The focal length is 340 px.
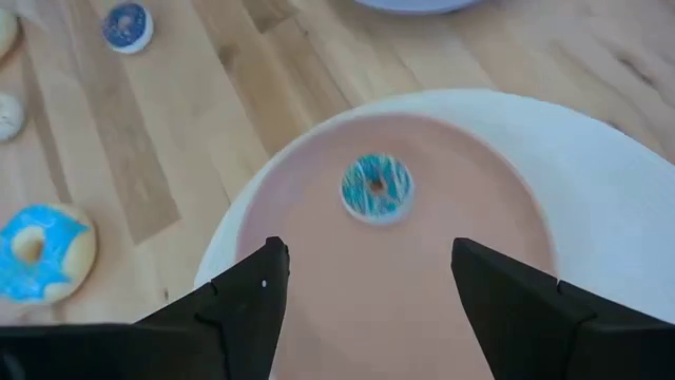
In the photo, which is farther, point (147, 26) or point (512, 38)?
point (147, 26)

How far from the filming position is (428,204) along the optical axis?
0.23 m

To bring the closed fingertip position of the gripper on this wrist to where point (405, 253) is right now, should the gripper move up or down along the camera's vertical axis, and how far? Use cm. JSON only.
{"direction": "down", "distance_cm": 2.1}

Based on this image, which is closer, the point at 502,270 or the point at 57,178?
the point at 502,270

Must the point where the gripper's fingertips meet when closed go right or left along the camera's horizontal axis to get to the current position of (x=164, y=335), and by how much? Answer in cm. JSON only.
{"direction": "left", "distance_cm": 3.2}

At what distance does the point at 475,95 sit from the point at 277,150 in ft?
0.51

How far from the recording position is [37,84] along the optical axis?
0.34 meters

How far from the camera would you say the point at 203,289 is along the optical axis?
0.07 metres

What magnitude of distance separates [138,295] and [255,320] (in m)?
0.24

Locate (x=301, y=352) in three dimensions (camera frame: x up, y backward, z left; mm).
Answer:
(-102, -219, 22)

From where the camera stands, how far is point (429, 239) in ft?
0.74

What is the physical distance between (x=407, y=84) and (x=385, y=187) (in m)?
0.09

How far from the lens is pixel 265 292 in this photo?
8.1 centimetres

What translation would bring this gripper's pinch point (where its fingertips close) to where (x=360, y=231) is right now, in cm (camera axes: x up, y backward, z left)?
(-0.8, -12.8, -0.7)

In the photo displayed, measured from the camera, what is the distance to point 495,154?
210 mm

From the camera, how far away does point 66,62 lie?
1.126 ft

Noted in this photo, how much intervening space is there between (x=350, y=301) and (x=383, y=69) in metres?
0.18

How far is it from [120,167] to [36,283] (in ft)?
0.35

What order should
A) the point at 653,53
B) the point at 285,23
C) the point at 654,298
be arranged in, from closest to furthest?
the point at 654,298, the point at 653,53, the point at 285,23

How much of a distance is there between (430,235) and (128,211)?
24.7 cm

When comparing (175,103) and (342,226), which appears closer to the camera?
(342,226)

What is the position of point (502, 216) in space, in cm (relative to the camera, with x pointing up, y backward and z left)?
(-1.4, -21.3, -10.5)

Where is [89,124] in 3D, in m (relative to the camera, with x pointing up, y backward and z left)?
(0.066, -0.319, 0.232)

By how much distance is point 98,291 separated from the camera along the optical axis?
275 millimetres

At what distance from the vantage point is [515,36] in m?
0.26

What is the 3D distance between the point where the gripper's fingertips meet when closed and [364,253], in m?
0.13

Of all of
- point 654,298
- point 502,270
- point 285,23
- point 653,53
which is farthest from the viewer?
point 285,23
